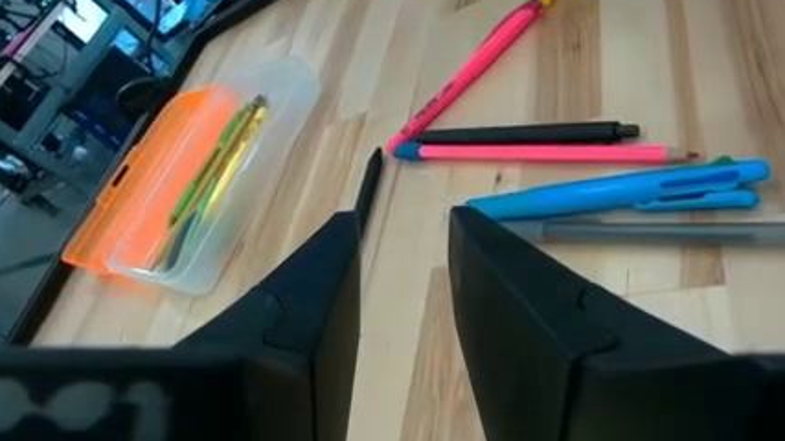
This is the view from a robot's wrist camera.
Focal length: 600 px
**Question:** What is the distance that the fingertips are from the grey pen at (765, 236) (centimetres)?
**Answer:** 16.9 cm.

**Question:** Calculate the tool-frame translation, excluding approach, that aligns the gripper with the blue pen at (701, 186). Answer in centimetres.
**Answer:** Right 12.4 cm / down 4.2 cm.

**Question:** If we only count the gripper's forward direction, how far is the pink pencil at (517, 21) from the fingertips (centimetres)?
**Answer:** 29.4 cm.

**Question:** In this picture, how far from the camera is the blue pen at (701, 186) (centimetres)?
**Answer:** 23.1 cm.

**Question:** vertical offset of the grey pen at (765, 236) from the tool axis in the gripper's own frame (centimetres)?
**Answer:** Down 5.0 cm.

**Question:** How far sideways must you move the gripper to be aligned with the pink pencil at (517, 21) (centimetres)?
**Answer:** Right 9.4 cm.

